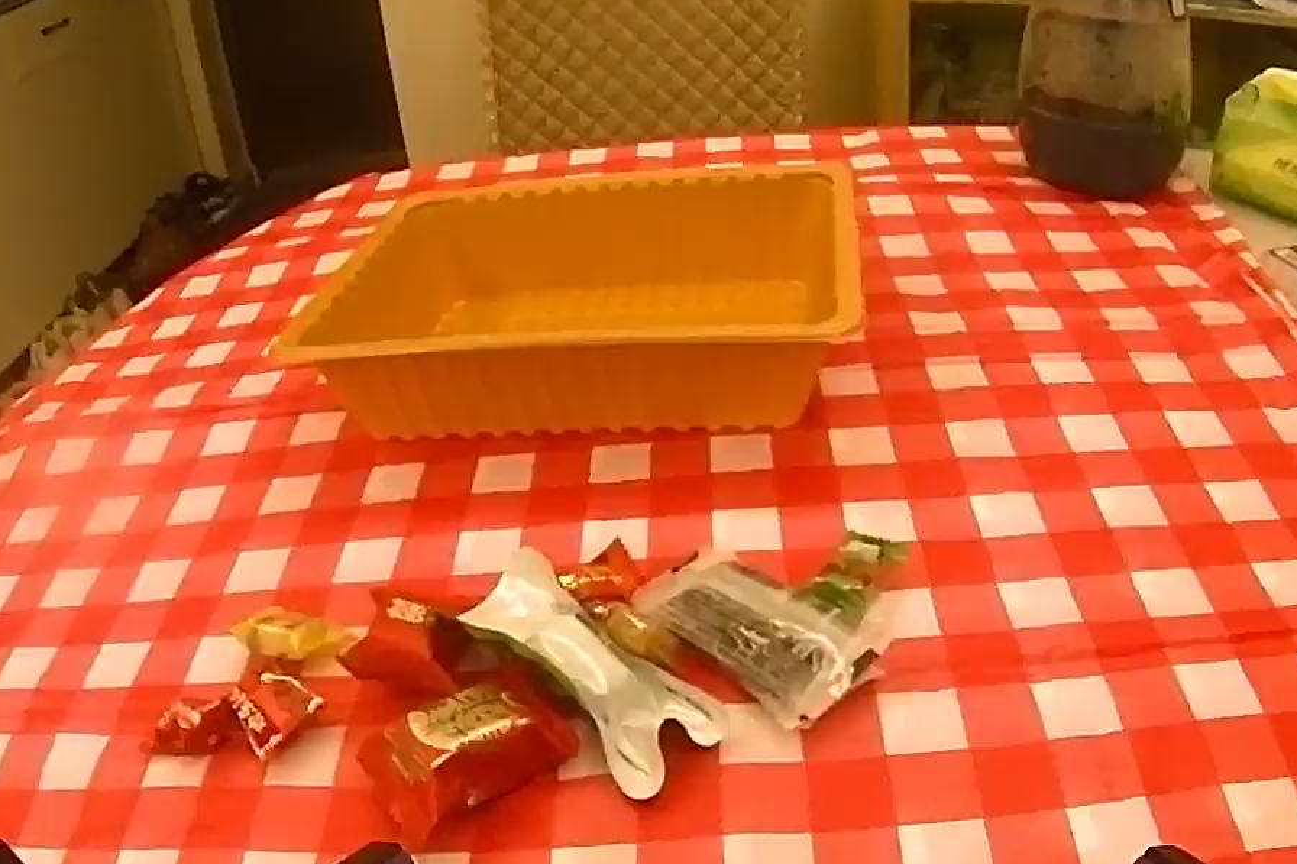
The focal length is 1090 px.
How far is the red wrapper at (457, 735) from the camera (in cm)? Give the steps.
Real size ≈ 3.7 cm
Edge pixels: (438, 699), (491, 797)
Apparent size = √((491 - 438)² + (797 - 699)²) = 111 px
Depth = focal length · real size / apparent size = 1090 · 3.7 / 111 = 36.3 cm
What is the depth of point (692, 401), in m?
0.489
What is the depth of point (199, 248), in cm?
270.4
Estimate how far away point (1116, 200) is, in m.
0.712
